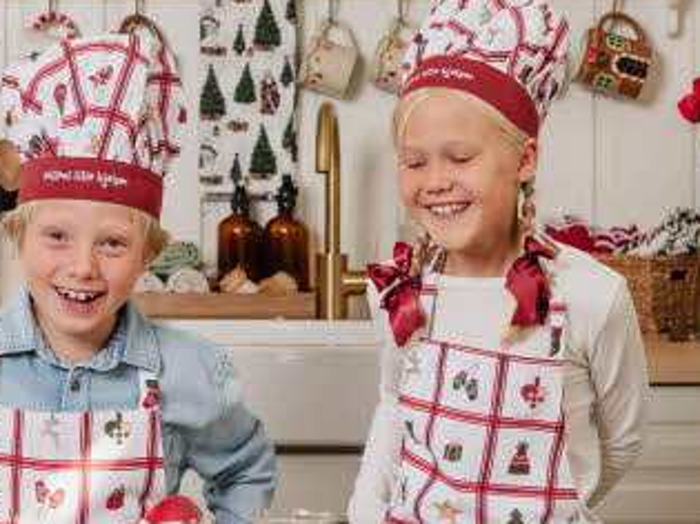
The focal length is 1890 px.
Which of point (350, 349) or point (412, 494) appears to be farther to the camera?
point (350, 349)

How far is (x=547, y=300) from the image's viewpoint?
2117 mm

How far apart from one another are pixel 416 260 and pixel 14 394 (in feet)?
1.71

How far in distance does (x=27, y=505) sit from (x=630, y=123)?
171 centimetres

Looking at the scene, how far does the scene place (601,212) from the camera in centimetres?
338

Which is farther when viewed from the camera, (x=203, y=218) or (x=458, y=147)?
(x=203, y=218)

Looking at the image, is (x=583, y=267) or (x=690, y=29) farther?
(x=690, y=29)

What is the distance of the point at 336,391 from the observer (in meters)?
2.91

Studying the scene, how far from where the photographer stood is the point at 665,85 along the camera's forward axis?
11.1ft

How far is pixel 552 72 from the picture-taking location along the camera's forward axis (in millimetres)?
2130

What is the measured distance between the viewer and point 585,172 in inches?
133

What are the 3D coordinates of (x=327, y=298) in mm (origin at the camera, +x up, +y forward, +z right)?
(-61, 3138, -37)

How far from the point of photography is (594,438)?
7.21 feet

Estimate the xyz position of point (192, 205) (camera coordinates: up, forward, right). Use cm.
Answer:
(10, 337, -28)

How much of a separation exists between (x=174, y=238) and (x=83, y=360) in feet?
4.55

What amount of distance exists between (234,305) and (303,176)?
1.14 ft

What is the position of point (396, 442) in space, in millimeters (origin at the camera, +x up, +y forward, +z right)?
(-210, 2206, 54)

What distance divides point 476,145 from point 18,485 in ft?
1.99

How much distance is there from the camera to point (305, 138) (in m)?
3.37

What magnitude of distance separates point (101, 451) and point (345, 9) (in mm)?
1553

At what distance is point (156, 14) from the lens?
132 inches
